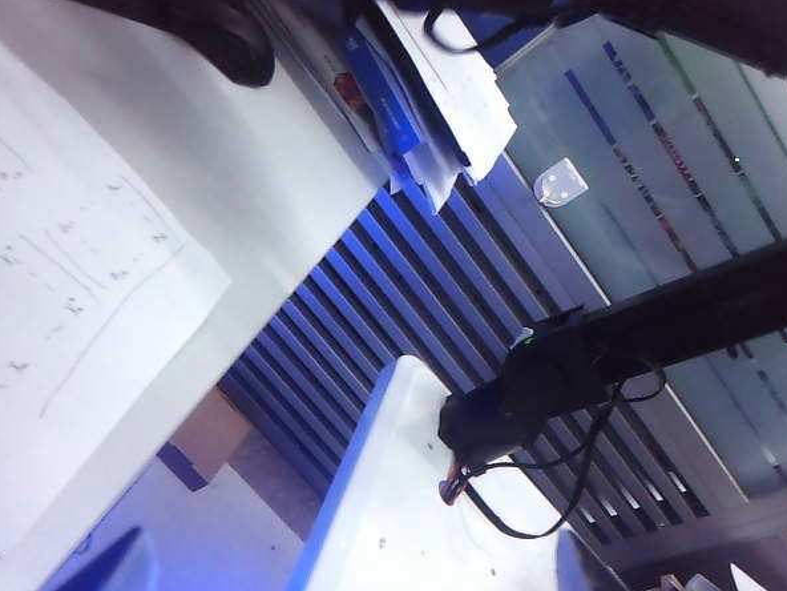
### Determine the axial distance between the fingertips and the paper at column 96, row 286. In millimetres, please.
~215 millimetres

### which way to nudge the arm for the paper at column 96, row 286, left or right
Left

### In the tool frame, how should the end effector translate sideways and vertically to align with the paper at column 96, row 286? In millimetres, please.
Left by 158 millimetres; down by 71 millimetres

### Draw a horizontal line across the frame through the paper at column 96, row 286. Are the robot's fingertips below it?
Yes

